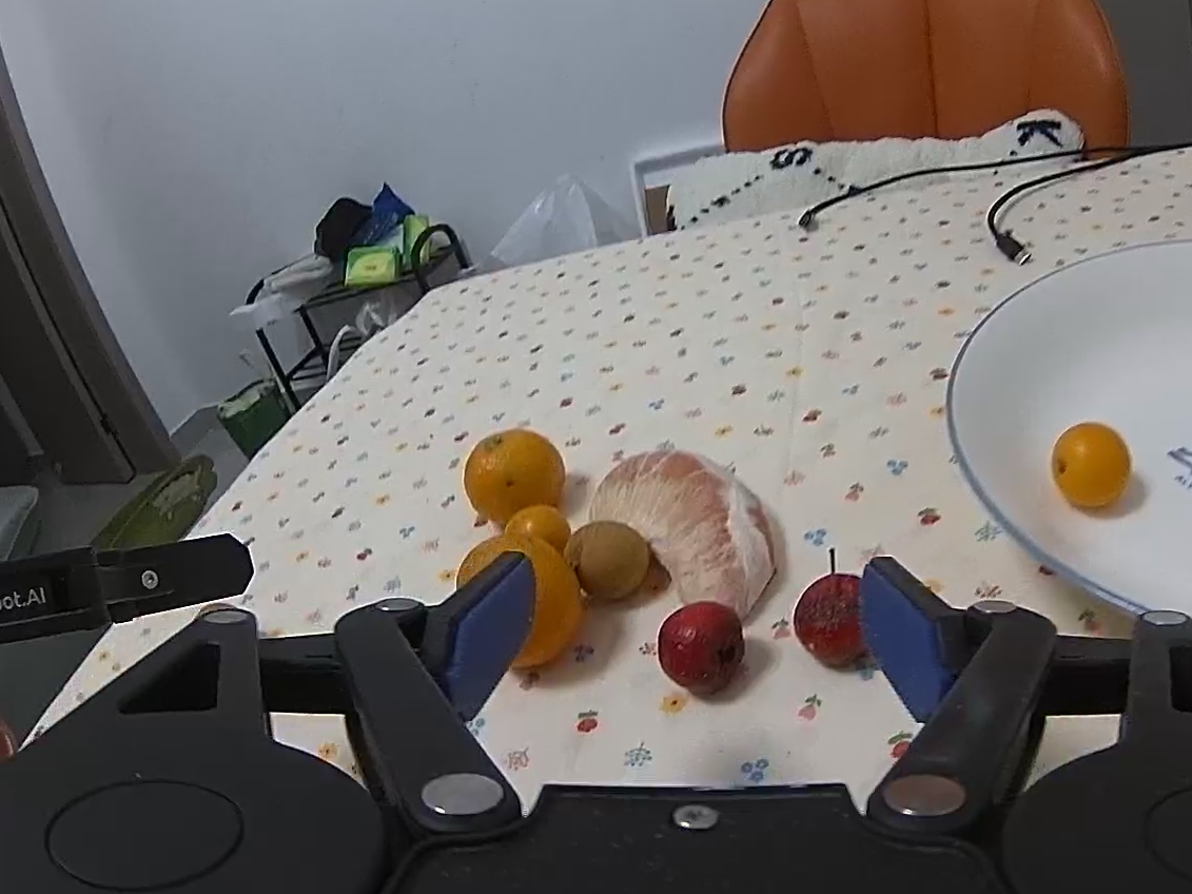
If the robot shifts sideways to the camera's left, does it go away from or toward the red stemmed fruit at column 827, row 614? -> away from
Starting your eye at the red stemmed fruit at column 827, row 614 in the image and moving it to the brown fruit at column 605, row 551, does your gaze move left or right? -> left
